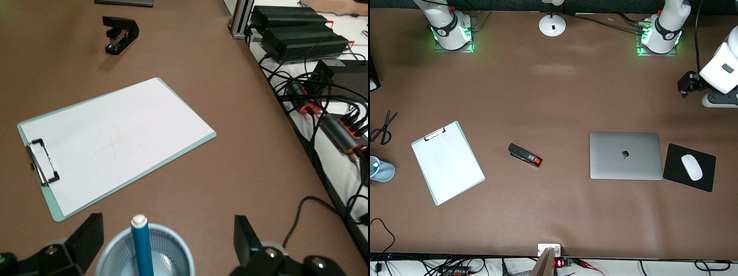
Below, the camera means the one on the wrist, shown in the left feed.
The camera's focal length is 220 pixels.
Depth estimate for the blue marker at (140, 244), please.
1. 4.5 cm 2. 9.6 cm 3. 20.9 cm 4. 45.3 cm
3
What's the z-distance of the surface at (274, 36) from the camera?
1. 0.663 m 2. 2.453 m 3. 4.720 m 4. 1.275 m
1
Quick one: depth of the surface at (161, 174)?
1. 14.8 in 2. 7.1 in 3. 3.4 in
1
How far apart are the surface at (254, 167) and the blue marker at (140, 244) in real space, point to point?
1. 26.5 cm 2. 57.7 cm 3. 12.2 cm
1
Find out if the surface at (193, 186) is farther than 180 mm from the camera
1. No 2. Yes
2
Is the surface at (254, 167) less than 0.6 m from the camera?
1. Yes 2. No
1
